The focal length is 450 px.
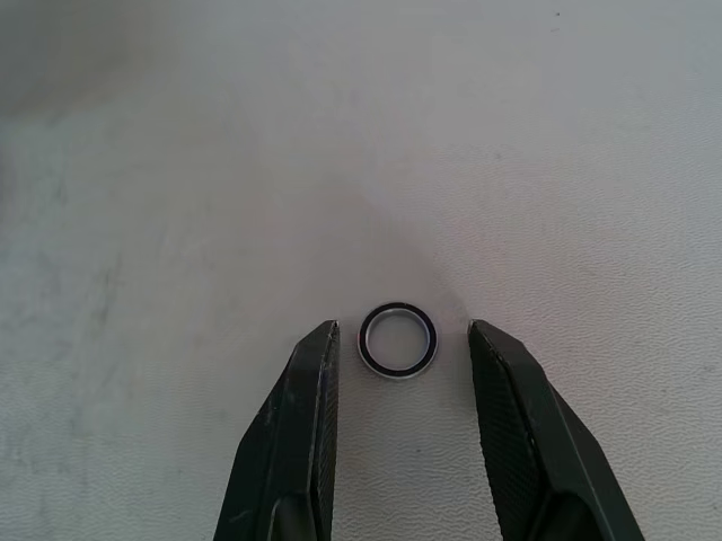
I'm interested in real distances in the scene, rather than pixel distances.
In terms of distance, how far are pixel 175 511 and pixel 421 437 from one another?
5.5 cm

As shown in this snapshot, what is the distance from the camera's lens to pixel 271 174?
0.133 metres

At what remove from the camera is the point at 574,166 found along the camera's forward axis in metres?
0.124

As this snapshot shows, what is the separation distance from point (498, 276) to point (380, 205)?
1.47 inches

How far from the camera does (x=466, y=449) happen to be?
0.096m

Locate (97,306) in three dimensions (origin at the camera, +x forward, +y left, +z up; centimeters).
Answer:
(11.9, 6.9, -0.9)

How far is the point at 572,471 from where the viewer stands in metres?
0.063

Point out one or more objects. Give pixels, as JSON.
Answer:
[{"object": "small dark-edged ring", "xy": [397, 340]}]

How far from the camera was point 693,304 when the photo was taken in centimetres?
10.5

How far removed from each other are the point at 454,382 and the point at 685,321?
5.7 centimetres

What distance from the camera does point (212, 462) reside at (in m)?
0.099

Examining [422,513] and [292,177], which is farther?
[292,177]

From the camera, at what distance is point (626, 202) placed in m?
0.118

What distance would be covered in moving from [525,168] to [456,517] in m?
0.091

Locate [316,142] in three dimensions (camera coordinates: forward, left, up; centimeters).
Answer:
(13.7, 1.1, 4.1)

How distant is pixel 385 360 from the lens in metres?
0.107
